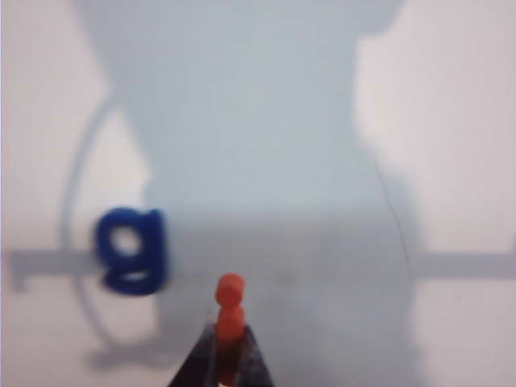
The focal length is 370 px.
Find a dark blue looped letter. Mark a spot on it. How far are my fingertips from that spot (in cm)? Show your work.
Where the fingertips would meet: pixel (228, 335), depth ≈ 9.6 cm
Dark blue looped letter: pixel (147, 262), depth ≈ 12.7 cm
Forward = object depth − fingertip depth = 12.7 − 9.6 = 3.1 cm
Right of the fingertips ≈ -3.1 cm
Down from the fingertips ≈ -1.3 cm
Straight-line distance = √(forward² + right² + down²) = √(3.1² + (-3.1)² + (-1.3)²) = 4.6 cm
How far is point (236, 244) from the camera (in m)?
0.129
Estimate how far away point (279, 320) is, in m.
0.139
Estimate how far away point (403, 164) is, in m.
0.119
